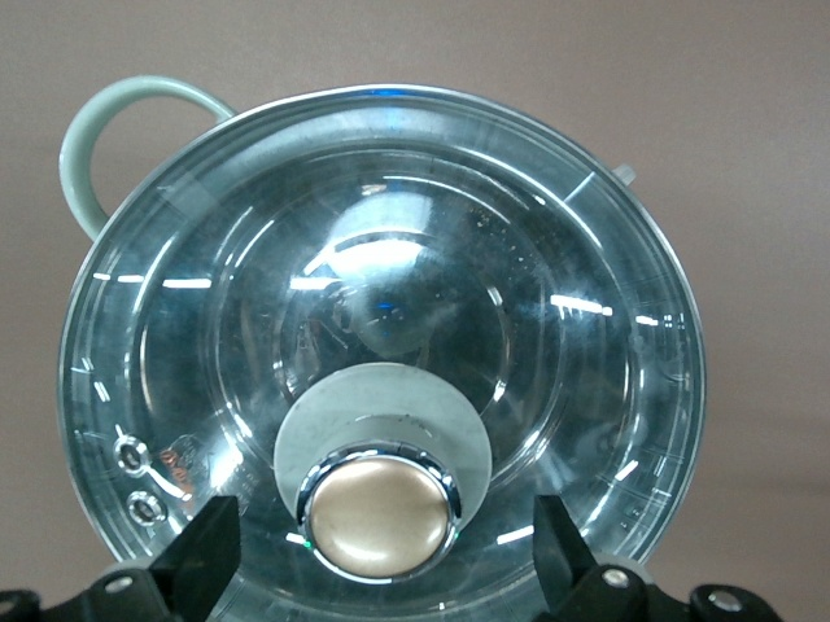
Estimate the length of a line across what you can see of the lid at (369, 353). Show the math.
True span: about 23.6 cm
Opposite edges: (63, 352), (702, 355)
Span in the image = sqrt((702 - 63)^2 + (355 - 352)^2) = 639 px
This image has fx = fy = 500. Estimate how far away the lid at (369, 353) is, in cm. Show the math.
Distance from the camera = focal length * true span / span in the image = 500 * 23.6 / 639 = 18.5 cm
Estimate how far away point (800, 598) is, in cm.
38.2
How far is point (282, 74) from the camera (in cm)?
28.7
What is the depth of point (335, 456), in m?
0.14
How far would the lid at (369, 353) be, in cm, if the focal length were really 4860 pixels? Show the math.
Distance from the camera = focal length * true span / span in the image = 4860 * 23.6 / 639 = 179.5 cm
